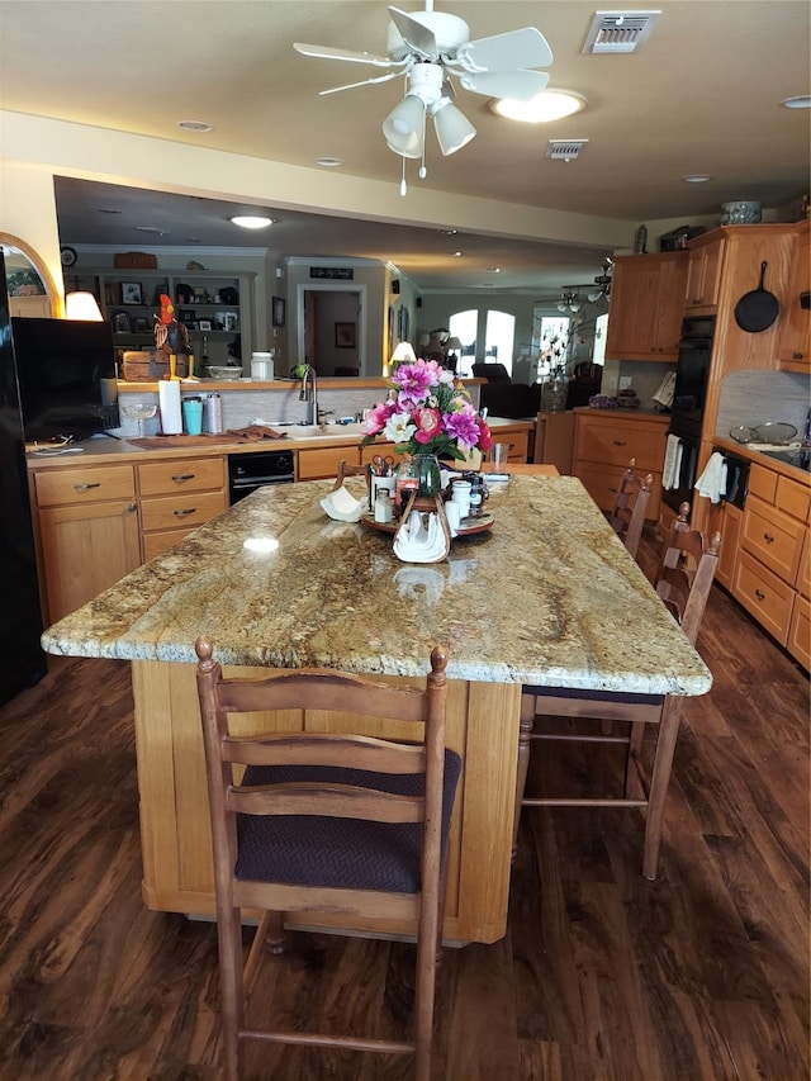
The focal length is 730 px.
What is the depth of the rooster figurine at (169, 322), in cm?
448.0
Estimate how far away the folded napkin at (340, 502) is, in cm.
247.4
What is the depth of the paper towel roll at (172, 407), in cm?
421.1
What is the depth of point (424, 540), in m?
2.004
